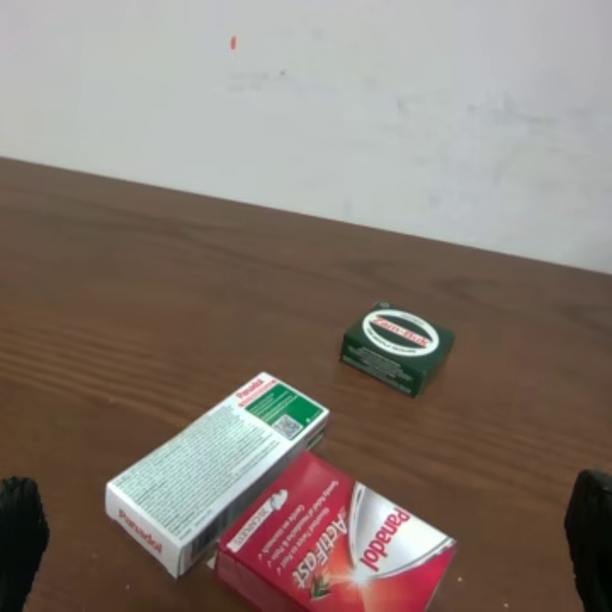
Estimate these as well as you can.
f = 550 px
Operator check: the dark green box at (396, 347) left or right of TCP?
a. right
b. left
a
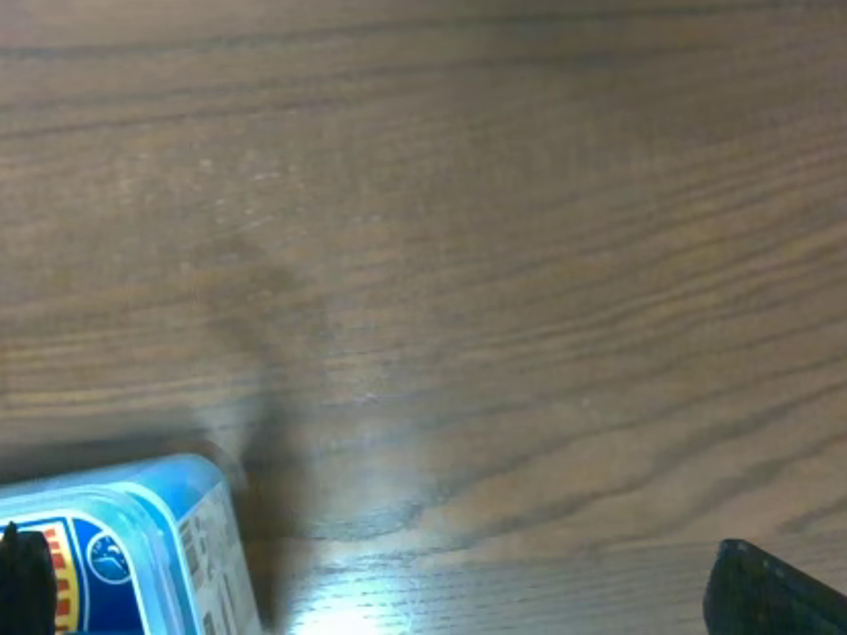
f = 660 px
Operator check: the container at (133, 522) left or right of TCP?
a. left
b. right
a
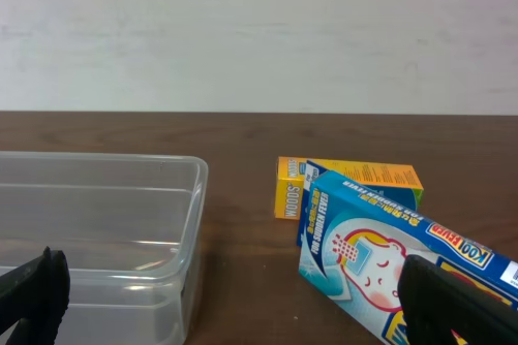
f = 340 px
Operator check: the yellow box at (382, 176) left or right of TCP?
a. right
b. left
a
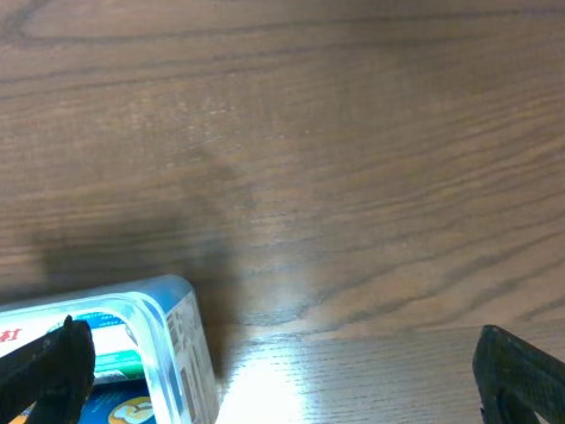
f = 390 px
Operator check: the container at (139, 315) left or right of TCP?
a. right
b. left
b
